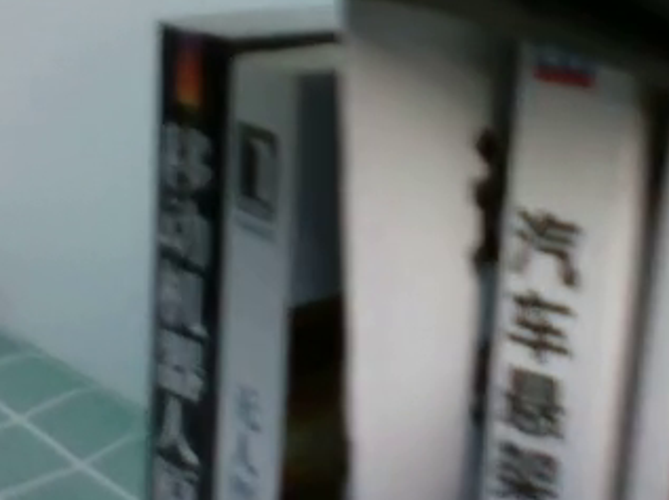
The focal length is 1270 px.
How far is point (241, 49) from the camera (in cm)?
16.3
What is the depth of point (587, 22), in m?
0.11
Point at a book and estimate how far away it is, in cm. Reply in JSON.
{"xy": [577, 188], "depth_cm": 13.2}
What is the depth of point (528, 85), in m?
0.13
